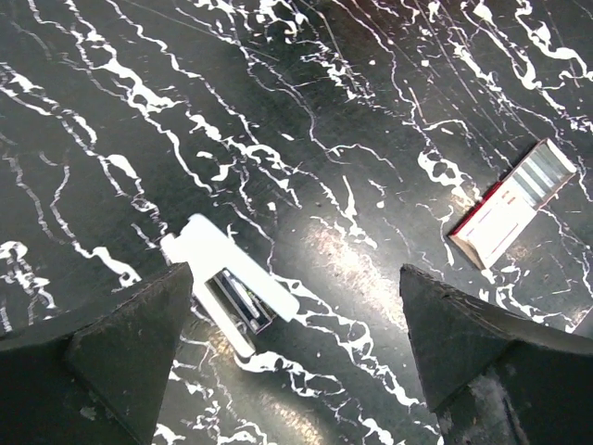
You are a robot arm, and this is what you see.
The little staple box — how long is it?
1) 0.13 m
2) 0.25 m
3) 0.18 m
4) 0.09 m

1) 0.13 m

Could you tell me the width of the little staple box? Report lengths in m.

0.04 m

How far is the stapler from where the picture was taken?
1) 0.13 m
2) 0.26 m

2) 0.26 m

